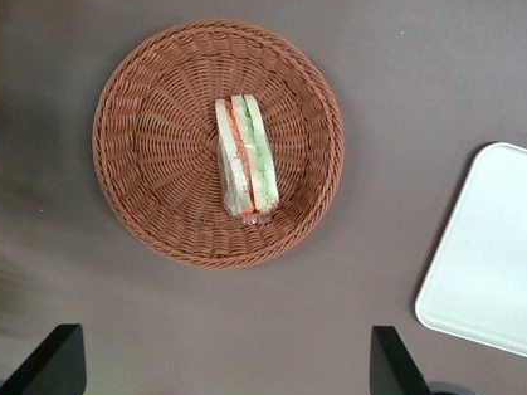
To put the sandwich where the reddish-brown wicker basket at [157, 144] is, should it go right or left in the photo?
left
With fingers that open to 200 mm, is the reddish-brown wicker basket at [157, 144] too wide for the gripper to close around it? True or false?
true
